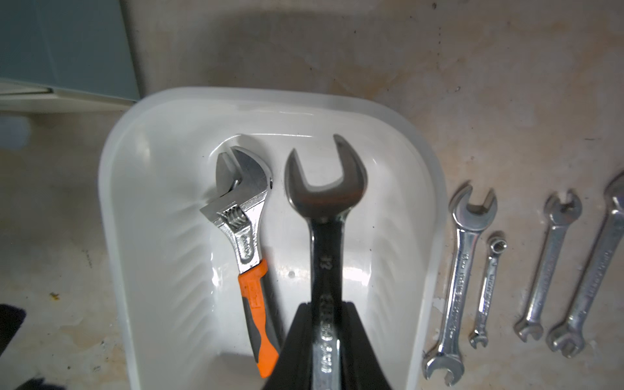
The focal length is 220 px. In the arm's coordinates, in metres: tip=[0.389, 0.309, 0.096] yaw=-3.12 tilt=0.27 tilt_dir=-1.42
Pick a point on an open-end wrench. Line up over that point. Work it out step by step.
Open-end wrench: at (326, 189)
Where the gripper would land: (316, 317)
Gap right in the picture ≈ 0.003 m
Gap up in the picture ≈ 0.056 m
Picture right, in the arm's axes = (cos(yaw), sin(yaw)) = (cos(-3.12), sin(-3.12)) = (-1.000, -0.022)
Picture up, in the arm's axes = (-sin(yaw), cos(yaw)) = (0.022, -1.000)
Move = gap right · picture right + gap up · picture up = 0.003 · (-1.000, -0.022) + 0.056 · (0.022, -1.000) = (-0.002, -0.056) m
New position = tip + move = (0.389, 0.309) + (-0.002, -0.056) = (0.387, 0.253) m
Distance to move = √((-0.002)² + (-0.056)²) = 0.056 m
Already lined up (within 0.02 m)? 0.056 ≥ 0.02, so no
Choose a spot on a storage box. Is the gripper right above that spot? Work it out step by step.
Storage box: at (111, 209)
Where the gripper would land: (316, 317)
Gap right in the picture ≈ -0.096 m
Gap up in the picture ≈ 0.041 m
Picture right, in the arm's axes = (cos(yaw), sin(yaw)) = (cos(-3.12), sin(-3.12)) = (-1.000, -0.022)
Picture up, in the arm's axes = (-sin(yaw), cos(yaw)) = (0.022, -1.000)
Move = gap right · picture right + gap up · picture up = -0.096 · (-1.000, -0.022) + 0.041 · (0.022, -1.000) = (0.097, -0.039) m
New position = tip + move = (0.389, 0.309) + (0.097, -0.039) = (0.486, 0.270) m
Distance to move = √(0.097² + (-0.039)²) = 0.105 m
Lined up (within 0.02 m)? 0.105 ≥ 0.02, so no
